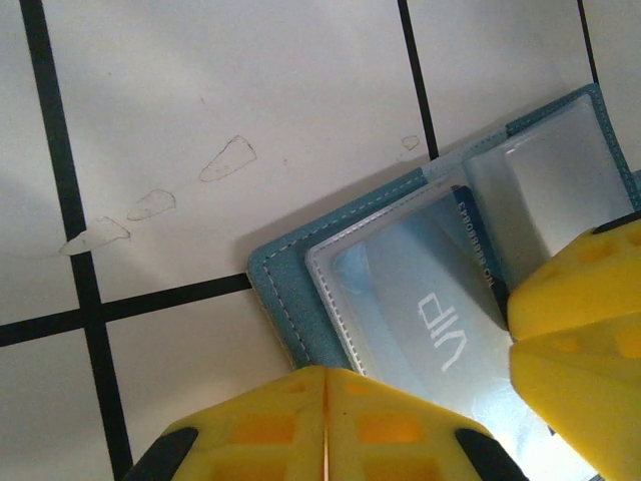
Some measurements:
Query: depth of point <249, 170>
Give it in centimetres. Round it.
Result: 10 centimetres
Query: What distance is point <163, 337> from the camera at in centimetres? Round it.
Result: 9 centimetres
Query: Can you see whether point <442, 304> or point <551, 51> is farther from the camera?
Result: point <551, 51>
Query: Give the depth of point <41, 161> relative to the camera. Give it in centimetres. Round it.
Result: 8 centimetres
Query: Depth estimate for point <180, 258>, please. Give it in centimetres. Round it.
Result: 9 centimetres
